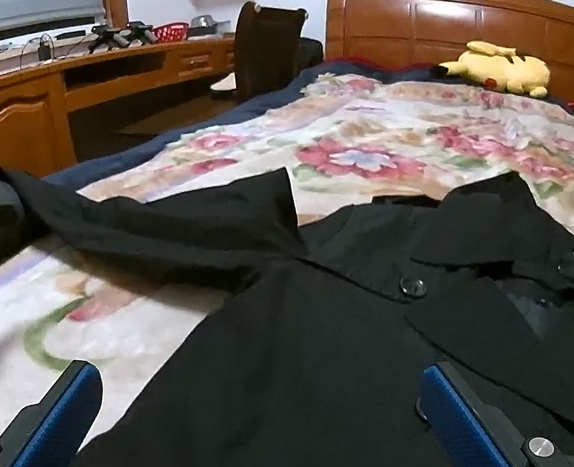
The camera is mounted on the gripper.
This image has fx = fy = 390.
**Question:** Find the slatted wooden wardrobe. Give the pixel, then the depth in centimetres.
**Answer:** Not found.

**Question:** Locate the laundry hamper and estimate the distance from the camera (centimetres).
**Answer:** Can't see any laundry hamper.

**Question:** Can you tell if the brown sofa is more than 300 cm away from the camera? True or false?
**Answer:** Not in the image.

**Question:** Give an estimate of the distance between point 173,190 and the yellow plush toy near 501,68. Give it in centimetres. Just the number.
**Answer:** 129.5

